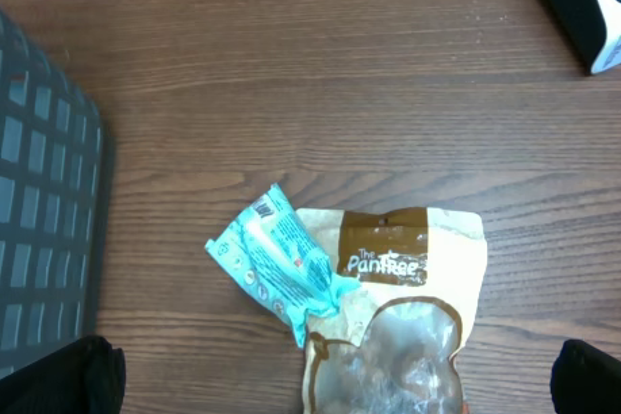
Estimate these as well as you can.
Using the usual image convention with the origin at the top-left corner, which has a smaller row index: the snack pouch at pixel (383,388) or the teal packet at pixel (265,252)? The teal packet
If objects were handed over in order from the top of the image to the bottom, which of the snack pouch or the teal packet at pixel (265,252) would be handed over first? The teal packet
Once the picture is given a quarter turn to the right, is the teal packet at pixel (265,252) positioned lower or higher than the snack pouch? Higher
Which word wrongly describes where the teal packet at pixel (265,252) is relative to the snack pouch, right or left? Right
